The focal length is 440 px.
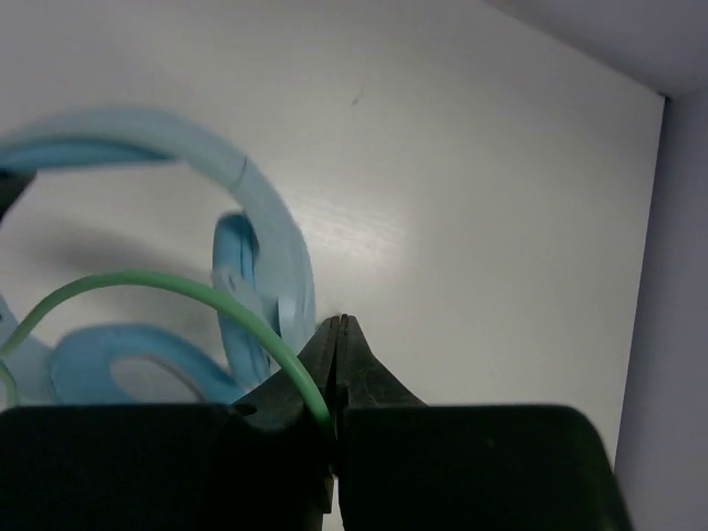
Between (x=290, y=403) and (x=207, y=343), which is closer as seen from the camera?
(x=290, y=403)

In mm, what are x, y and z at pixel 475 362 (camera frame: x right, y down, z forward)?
(137, 108, 505)

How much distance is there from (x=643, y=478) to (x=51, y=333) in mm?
676

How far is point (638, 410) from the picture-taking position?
0.568 m

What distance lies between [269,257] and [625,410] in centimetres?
57.4

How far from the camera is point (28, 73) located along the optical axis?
37.4 centimetres

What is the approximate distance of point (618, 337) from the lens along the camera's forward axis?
0.579 metres

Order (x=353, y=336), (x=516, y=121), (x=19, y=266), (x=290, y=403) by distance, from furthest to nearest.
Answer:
(x=516, y=121)
(x=19, y=266)
(x=353, y=336)
(x=290, y=403)

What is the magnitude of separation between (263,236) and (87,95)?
0.930 ft

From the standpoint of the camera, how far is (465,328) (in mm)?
503

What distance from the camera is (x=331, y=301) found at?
452 mm

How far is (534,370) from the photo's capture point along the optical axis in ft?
1.745

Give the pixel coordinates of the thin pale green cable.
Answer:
[168,283]

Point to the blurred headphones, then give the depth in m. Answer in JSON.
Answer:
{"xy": [254, 266], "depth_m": 0.235}

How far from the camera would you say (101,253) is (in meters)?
0.384

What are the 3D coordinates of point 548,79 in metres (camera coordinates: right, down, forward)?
(0.252, -0.249, 0.569)

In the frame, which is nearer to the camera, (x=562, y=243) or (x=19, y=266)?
(x=19, y=266)

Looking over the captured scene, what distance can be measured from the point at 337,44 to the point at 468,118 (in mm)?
174

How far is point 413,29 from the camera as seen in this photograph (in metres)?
0.506
